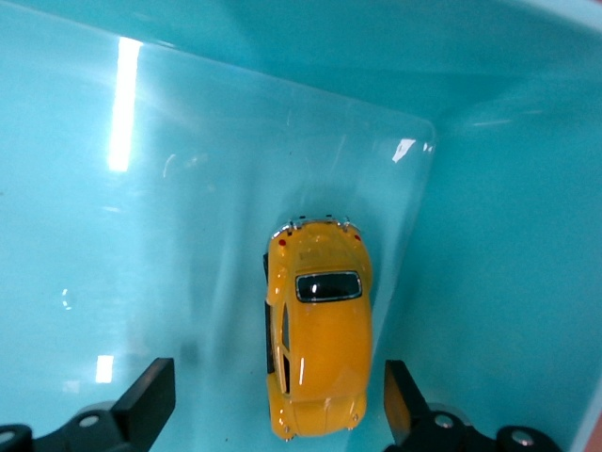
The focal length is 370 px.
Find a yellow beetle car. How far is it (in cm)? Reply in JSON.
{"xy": [320, 350], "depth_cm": 13.6}
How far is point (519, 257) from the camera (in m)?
0.118
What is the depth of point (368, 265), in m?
0.148
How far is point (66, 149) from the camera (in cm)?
13.9
